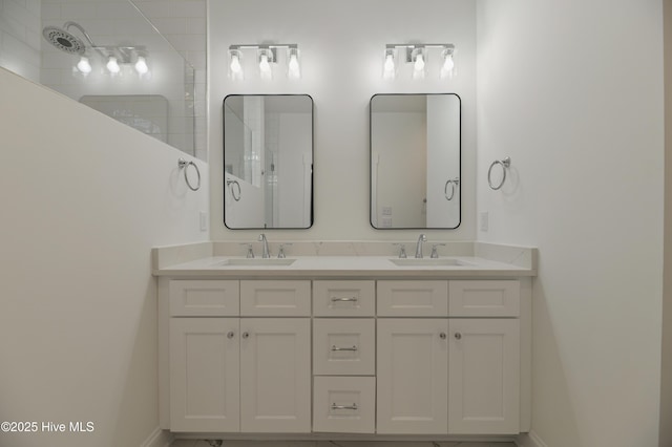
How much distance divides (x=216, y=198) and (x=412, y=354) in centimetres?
153

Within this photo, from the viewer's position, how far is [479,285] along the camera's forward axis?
1.41 meters

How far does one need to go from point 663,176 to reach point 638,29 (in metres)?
0.45

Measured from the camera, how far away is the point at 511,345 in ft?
4.60

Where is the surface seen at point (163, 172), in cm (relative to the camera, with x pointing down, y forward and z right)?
(-25, 149, -85)

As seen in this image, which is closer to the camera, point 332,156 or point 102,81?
point 102,81

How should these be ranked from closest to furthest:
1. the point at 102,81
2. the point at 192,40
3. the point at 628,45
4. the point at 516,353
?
the point at 628,45, the point at 102,81, the point at 516,353, the point at 192,40

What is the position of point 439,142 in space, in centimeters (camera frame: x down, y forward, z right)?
(-53, 199, 68)

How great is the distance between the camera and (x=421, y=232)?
2021mm

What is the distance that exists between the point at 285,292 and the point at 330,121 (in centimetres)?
118

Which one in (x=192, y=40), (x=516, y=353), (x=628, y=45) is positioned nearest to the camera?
(x=628, y=45)

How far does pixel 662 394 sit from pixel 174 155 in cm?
210

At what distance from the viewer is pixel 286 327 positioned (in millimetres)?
1407

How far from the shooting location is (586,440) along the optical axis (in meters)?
1.12

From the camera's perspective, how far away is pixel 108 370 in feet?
3.74

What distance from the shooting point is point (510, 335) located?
140cm

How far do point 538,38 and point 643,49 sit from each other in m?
0.57

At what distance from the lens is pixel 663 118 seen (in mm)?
852

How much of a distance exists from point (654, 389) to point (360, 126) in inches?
69.6

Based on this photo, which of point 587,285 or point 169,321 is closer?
point 587,285

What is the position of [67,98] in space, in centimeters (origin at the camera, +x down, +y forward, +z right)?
(-40, 97, -86)

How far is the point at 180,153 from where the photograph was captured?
1.67m

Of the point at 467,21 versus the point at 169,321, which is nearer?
the point at 169,321
